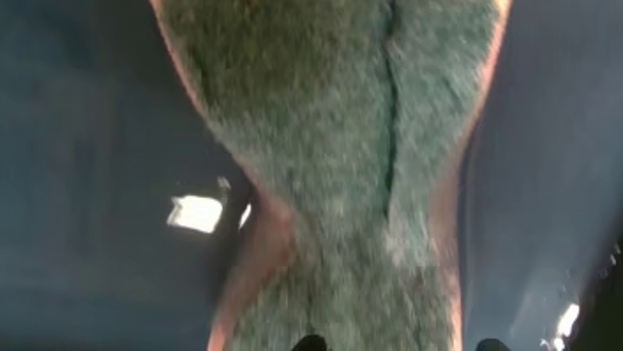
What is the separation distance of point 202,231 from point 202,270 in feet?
0.034

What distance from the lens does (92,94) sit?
0.114 metres

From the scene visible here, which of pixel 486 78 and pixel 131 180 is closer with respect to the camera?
pixel 486 78

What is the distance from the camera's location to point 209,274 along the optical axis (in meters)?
0.132

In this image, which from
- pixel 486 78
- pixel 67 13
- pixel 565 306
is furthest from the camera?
pixel 565 306

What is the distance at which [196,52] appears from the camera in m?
0.084

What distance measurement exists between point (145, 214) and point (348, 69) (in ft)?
0.210

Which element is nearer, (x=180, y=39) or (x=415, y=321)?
(x=180, y=39)

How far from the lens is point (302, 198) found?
0.094m

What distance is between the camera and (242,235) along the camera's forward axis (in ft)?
0.414

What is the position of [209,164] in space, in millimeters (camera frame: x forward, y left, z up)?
(119, 20, 2)

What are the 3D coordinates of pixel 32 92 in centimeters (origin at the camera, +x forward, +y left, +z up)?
(11.5, 5.1, 1.6)

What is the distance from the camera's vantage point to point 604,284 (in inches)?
4.92

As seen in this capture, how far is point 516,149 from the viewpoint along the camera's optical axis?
11.2cm

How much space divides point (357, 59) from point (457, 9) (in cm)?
1.6

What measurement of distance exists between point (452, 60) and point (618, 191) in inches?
2.36

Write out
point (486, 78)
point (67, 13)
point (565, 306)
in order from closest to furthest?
1. point (486, 78)
2. point (67, 13)
3. point (565, 306)

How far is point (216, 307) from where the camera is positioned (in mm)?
137

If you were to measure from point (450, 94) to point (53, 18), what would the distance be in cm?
7.2

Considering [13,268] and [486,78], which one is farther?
[13,268]

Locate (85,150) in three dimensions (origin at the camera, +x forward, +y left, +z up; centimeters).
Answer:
(12.0, 4.3, 0.5)

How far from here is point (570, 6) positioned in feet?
0.320
